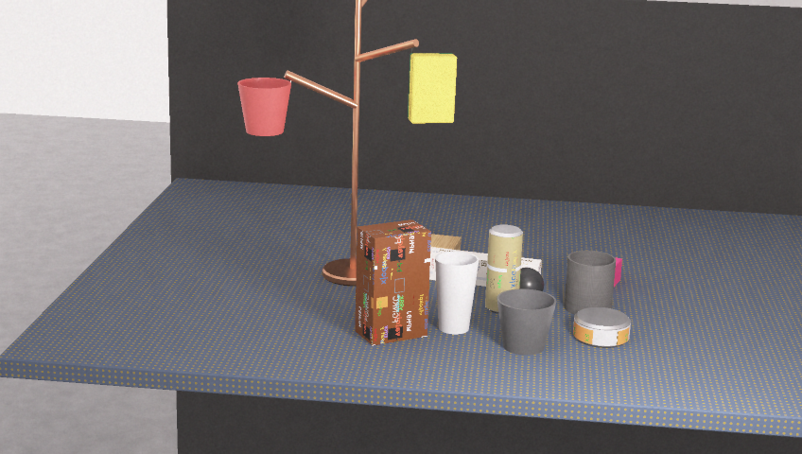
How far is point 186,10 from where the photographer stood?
8.675 feet

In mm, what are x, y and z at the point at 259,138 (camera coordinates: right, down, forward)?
(-291, -182, 2710)

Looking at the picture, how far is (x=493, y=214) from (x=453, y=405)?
0.83 meters

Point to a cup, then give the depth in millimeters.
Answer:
(264, 105), 2060 millimeters

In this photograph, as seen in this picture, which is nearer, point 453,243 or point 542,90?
point 453,243

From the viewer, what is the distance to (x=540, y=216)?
8.465 feet

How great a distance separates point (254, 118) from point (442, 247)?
42.0cm

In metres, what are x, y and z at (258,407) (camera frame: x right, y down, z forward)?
(-0.314, 0.397, 2.900)

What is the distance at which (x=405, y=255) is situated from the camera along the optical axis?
1924 mm

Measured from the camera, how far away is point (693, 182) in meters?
2.64

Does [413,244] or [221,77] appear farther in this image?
[221,77]

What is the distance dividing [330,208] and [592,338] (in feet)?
2.56

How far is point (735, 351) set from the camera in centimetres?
196.8

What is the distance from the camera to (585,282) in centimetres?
206.4

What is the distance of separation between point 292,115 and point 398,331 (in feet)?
2.80

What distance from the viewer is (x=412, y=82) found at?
2.00 m

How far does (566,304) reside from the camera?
2.10 meters

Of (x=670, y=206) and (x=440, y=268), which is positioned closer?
(x=440, y=268)
